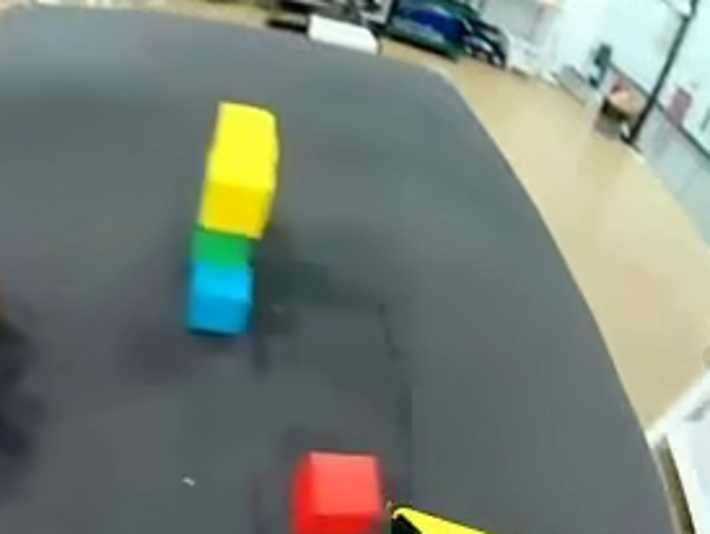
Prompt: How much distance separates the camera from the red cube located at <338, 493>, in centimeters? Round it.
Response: 22 cm.

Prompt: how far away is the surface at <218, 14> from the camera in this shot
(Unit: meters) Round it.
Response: 3.23 m.

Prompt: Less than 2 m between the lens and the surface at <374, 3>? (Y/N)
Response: N.

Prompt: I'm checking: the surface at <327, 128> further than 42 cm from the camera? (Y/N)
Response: Y.

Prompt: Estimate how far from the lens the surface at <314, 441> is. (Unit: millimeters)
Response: 268 mm.

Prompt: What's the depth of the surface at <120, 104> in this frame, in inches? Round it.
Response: 18 in.

